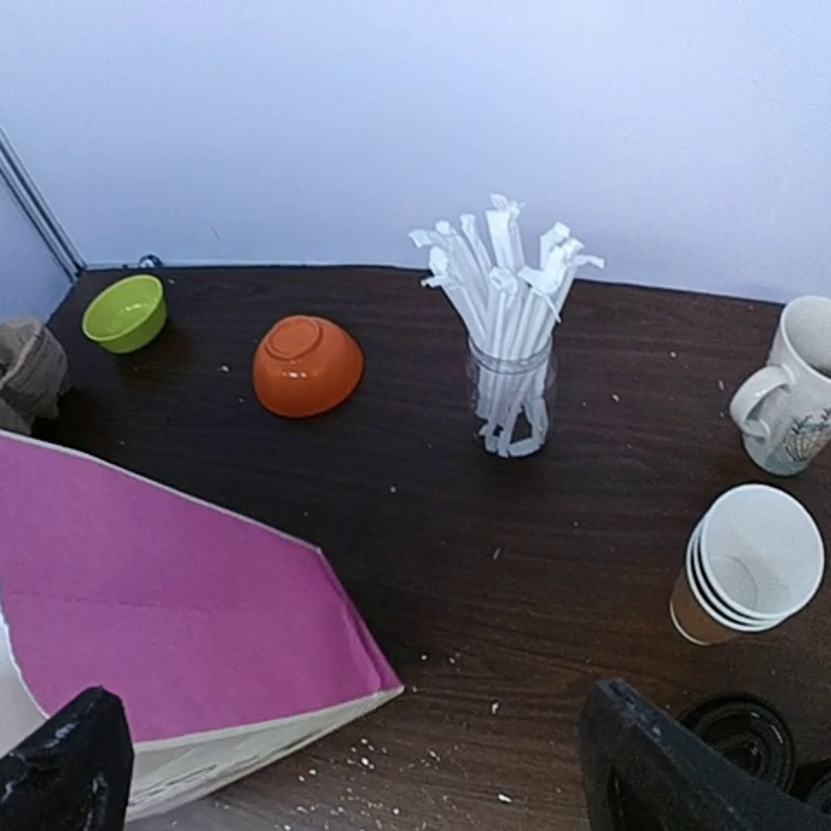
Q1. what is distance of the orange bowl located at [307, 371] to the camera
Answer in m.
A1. Depth: 0.560 m.

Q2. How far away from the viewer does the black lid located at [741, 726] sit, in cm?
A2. 24.1 cm, roughly.

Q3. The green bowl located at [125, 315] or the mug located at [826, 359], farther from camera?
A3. The farther one is the green bowl.

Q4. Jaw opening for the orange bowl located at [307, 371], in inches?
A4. I'd say 4.3 in.

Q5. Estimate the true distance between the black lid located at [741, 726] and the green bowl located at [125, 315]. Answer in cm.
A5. That's roughly 76.6 cm.

